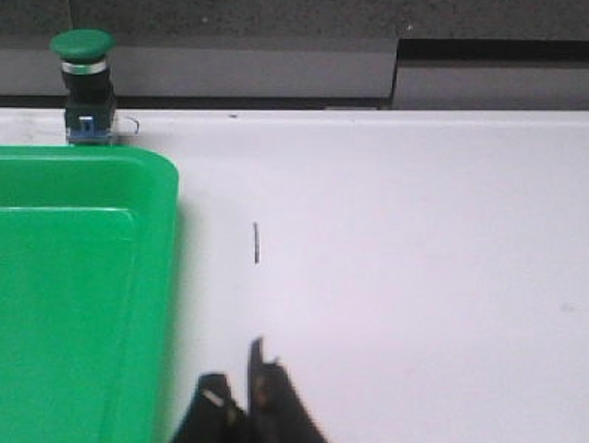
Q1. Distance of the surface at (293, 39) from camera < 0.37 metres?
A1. no

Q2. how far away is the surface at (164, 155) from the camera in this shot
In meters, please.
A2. approximately 0.478 metres

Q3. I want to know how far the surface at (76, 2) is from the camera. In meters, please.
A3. approximately 0.481 metres

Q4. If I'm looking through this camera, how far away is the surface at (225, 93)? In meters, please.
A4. approximately 0.538 metres

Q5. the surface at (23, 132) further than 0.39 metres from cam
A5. yes

